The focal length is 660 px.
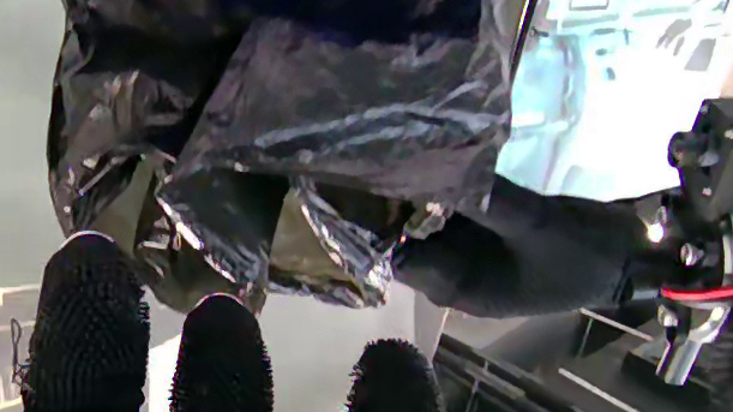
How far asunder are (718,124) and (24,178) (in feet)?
1.760

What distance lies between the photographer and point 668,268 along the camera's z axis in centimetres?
35.8

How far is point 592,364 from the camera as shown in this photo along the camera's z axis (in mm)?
4405

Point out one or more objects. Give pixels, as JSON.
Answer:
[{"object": "bag", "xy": [284, 102]}]

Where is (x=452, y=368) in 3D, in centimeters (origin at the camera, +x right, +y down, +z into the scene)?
(48.7, 96.6, 406.5)

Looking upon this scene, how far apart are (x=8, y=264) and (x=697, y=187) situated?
1.813 ft

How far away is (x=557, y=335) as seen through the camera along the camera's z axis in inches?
190.75

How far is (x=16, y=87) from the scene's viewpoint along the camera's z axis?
564 millimetres

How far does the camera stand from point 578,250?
0.332 m

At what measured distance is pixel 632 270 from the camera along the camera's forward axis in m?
0.352

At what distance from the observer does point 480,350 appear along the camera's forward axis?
4432mm

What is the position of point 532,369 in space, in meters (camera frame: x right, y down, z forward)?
(0.979, 1.016, 4.339)

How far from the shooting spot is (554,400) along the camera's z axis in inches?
151.46

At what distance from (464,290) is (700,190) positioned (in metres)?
0.112
